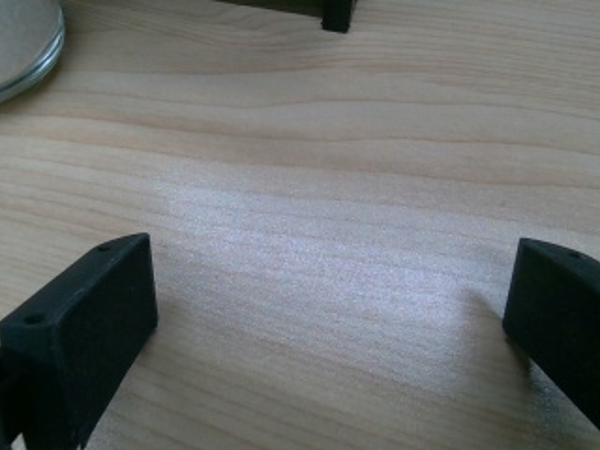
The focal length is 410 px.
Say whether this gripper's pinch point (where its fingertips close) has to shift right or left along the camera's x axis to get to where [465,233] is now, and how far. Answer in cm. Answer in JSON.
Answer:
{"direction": "right", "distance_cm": 3.8}

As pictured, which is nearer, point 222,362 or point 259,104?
point 222,362

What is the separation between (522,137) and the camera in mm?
124

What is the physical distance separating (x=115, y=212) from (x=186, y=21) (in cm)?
8.4

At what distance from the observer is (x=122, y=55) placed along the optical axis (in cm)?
14.8

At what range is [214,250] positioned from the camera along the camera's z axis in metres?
0.112

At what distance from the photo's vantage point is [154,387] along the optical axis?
0.097m

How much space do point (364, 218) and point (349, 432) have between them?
5.4cm

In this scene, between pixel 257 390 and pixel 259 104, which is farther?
pixel 259 104

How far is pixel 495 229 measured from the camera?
111mm

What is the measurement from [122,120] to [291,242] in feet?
0.239

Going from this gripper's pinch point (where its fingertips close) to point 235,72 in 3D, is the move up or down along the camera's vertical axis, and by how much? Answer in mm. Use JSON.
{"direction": "up", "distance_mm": 60}

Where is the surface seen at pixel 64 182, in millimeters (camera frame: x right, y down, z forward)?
(-73, -13, 124)

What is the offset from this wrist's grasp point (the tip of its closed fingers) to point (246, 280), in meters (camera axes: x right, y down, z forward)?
(-0.021, 0.008, -0.005)

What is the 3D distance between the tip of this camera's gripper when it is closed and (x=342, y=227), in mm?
8

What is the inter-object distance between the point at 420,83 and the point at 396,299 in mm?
75

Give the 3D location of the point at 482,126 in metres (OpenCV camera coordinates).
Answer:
(0.057, -0.031, 0.127)

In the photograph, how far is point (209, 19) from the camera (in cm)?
15.6

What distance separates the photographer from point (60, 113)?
0.137 m

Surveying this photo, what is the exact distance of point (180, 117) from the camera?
134mm

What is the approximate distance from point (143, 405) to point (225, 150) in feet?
0.246

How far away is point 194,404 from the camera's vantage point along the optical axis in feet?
0.312

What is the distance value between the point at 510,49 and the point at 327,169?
0.267 ft

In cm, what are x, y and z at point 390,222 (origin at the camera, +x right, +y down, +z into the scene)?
(2.5, -0.1, 11.4)
